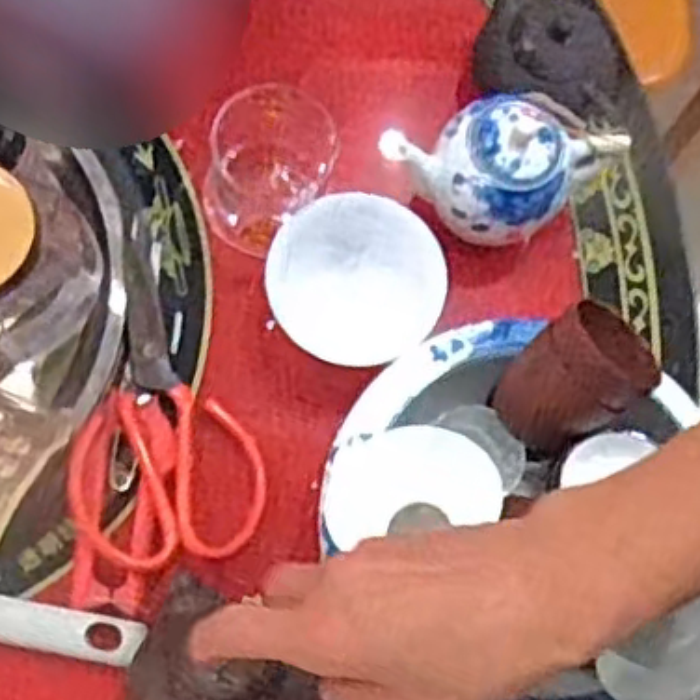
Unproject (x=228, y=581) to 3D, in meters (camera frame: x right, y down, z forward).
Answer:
(-0.062, 0.118, 0.542)

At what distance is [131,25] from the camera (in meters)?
0.60

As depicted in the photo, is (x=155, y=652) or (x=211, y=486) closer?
(x=155, y=652)

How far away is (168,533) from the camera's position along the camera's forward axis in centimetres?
55.0

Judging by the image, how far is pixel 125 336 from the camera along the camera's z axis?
585 millimetres

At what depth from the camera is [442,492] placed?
0.52 metres

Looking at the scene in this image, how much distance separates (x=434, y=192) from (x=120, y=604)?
27.4 cm

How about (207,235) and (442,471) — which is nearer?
(442,471)

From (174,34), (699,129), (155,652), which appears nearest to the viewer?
(155,652)

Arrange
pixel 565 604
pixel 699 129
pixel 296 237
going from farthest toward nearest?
pixel 699 129, pixel 296 237, pixel 565 604

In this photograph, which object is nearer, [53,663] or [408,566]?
[408,566]

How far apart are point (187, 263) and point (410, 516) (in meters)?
0.20

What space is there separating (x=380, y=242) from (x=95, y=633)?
0.25 metres

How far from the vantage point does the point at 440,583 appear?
15.22 inches

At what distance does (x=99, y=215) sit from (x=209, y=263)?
67 millimetres

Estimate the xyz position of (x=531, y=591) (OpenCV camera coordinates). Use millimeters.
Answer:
(62, 83, 375)

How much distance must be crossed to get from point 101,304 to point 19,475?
0.340ft

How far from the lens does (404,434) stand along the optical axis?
52.2 cm

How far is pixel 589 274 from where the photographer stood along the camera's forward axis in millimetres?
644

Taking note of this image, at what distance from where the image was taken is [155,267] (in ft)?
1.99

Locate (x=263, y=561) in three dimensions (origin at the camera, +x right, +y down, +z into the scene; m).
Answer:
(-0.044, 0.109, 0.550)

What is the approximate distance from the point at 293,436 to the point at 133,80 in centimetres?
22.9

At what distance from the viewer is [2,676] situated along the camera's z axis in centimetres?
53.4
